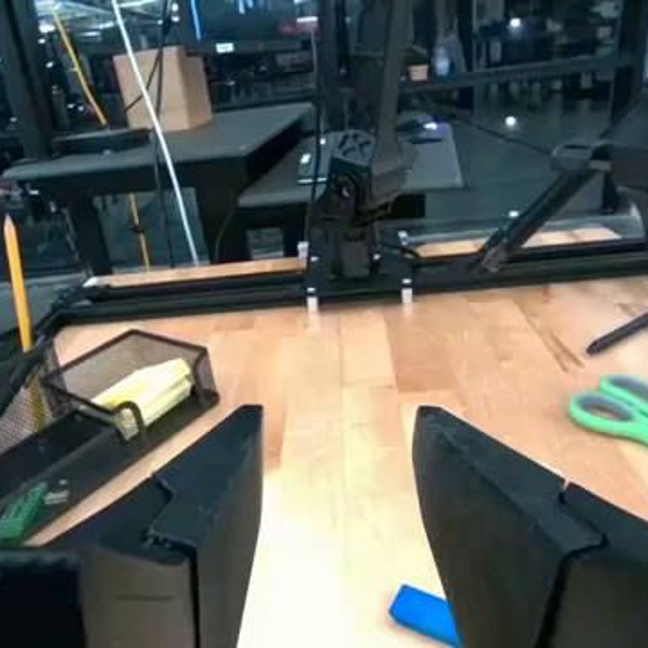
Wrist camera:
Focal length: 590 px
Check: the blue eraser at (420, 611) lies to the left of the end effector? no
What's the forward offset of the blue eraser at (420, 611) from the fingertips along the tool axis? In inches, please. 5.2 in
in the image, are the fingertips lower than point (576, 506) no
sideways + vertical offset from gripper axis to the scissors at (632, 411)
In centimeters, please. 23.3 cm to the right, 13.9 cm down
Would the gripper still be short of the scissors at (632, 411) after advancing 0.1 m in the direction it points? yes
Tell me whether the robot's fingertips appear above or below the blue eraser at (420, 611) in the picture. above
